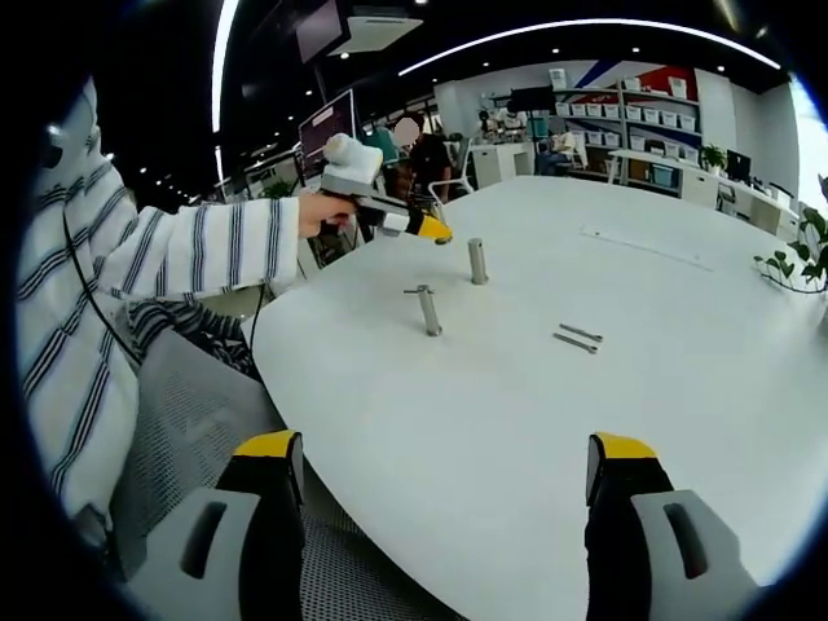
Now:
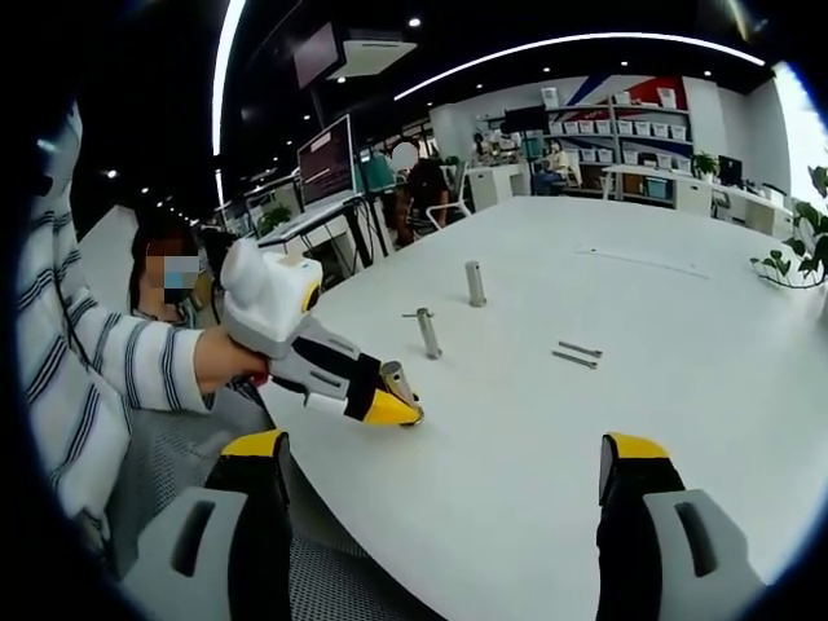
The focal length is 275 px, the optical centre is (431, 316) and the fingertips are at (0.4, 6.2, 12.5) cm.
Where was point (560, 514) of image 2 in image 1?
[553, 505]
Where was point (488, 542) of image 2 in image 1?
[482, 528]
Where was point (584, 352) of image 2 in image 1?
[585, 336]
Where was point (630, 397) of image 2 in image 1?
[628, 386]
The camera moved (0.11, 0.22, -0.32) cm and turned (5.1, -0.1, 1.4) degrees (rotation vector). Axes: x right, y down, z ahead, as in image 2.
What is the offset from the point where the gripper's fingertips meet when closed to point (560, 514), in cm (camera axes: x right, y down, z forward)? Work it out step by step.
In image 1: (553, 505)
Lens distortion: too large to triangulate
Estimated depth ≈ 13.9 cm
Right of the camera ≈ 9.1 cm
Down from the camera ≈ 13.8 cm
From the fingertips = (right, down, depth) − fingertips = (9.1, 13.8, 13.9) − (0.4, 6.2, 12.5) = (8.7, 7.6, 1.4) cm
Would closing now pinch that exact spot? no
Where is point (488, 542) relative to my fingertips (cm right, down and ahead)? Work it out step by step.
In image 1: (482, 528)
Lens distortion: too large to triangulate
Estimated depth ≈ 13.6 cm
Right of the camera ≈ 3.9 cm
Down from the camera ≈ 15.3 cm
From the fingertips = (right, down, depth) − fingertips = (3.9, 15.3, 13.6) − (0.4, 6.2, 12.5) = (3.5, 9.1, 1.1) cm
Would closing now pinch that exact spot? no
